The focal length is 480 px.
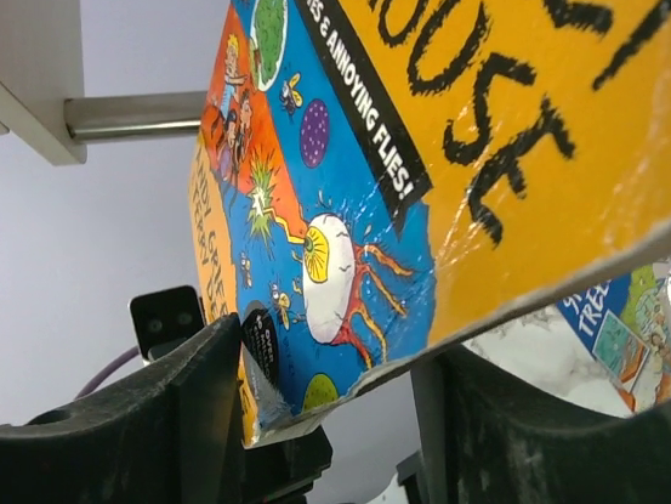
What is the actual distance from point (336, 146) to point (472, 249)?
0.04m

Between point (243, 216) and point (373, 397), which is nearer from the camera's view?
point (243, 216)

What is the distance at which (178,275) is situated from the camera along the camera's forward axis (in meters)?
0.64

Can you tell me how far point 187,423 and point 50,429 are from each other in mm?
31

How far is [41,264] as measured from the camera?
0.61 m

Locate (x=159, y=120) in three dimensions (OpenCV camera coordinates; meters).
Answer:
(-0.095, -0.070, 0.259)

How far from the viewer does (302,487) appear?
227mm

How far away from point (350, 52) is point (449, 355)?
6.7 centimetres

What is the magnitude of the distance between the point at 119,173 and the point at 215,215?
0.52m

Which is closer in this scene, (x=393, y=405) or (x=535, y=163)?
(x=535, y=163)

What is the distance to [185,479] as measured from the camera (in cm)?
9.2

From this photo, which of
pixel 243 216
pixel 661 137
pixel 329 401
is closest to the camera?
pixel 661 137

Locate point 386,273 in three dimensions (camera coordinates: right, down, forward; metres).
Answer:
(0.008, 0.004, 0.078)

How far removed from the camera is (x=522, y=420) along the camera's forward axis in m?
0.07

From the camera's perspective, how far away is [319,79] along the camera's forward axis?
0.10 metres

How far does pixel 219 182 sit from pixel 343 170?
8.8cm

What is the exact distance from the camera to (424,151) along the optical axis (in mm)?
71

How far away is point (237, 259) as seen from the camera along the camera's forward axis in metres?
0.15

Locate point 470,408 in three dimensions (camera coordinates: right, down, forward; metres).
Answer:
(0.022, 0.026, 0.078)

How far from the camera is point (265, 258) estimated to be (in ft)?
0.42

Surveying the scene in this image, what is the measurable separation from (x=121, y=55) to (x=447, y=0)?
0.68 metres

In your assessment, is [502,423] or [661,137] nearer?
[661,137]

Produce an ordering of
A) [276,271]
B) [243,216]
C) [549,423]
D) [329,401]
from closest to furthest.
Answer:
[549,423]
[329,401]
[276,271]
[243,216]
